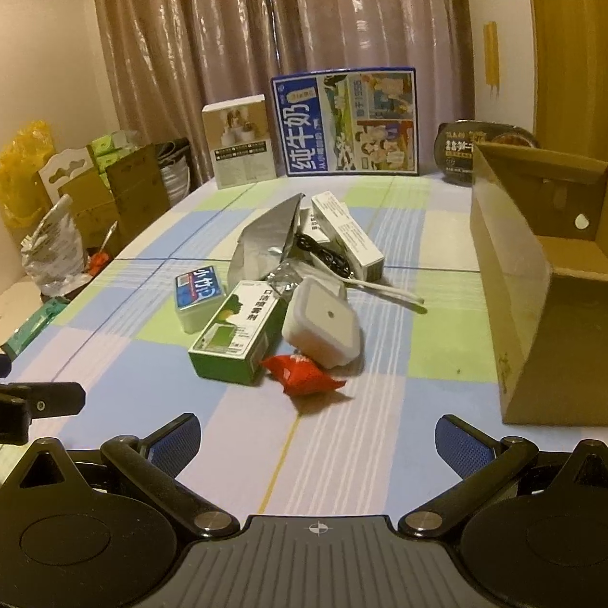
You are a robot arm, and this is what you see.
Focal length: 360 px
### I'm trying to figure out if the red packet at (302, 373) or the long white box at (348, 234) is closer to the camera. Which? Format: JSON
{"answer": "red packet"}

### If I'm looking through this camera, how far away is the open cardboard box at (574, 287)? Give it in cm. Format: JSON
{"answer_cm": 15.4}

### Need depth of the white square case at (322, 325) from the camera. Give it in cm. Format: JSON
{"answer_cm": 27.7}

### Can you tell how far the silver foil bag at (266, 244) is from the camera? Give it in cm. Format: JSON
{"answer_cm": 39.6}

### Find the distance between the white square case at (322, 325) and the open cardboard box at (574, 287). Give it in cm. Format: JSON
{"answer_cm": 18.1}

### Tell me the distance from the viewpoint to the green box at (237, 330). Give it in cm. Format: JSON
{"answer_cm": 30.8}

